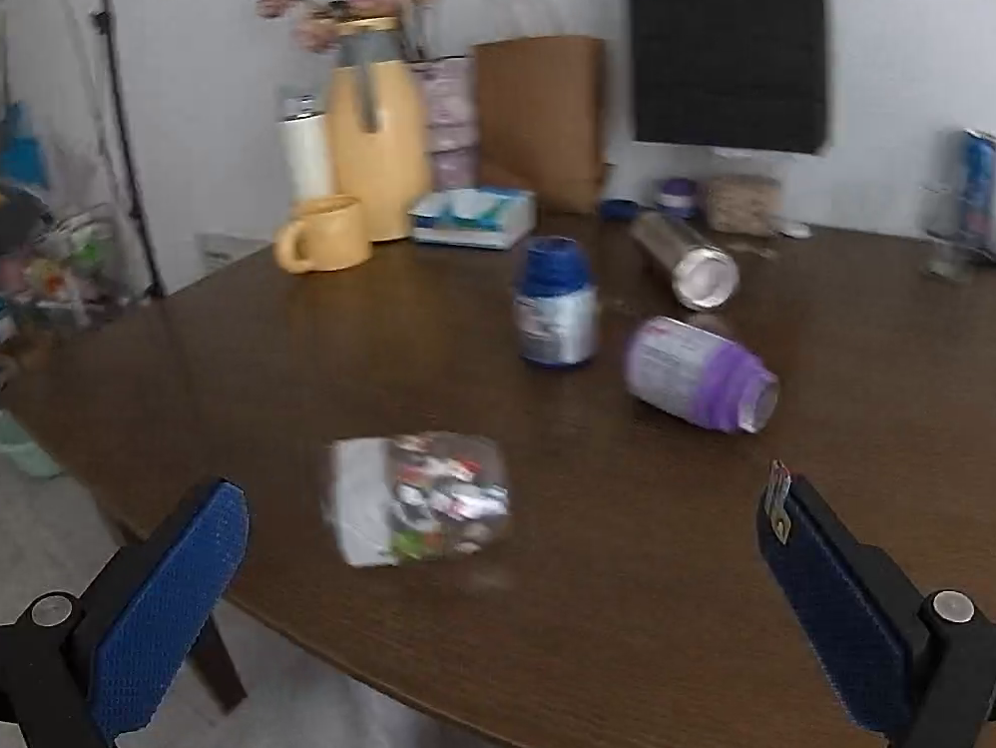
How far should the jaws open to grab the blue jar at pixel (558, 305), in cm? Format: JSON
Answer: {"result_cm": 6.6}
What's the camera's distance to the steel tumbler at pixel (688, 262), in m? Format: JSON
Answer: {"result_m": 0.560}
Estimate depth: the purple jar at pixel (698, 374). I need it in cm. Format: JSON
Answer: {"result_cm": 38.2}
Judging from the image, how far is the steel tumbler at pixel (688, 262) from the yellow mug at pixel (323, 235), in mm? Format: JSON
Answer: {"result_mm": 431}
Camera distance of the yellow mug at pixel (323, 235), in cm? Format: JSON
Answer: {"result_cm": 72.9}
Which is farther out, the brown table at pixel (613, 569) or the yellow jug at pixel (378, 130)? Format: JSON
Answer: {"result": "yellow jug"}
